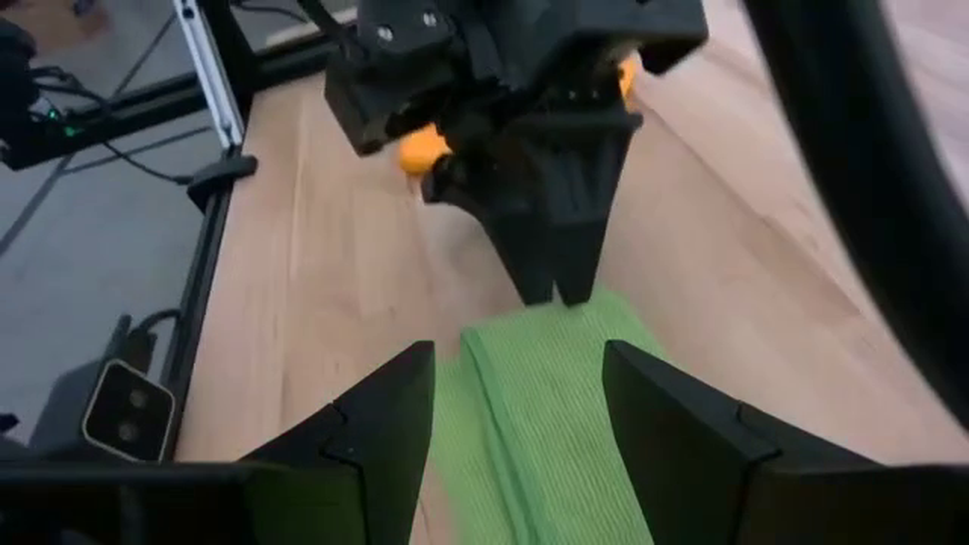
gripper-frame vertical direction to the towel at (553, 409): Down.
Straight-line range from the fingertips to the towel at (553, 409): 11.9 centimetres.
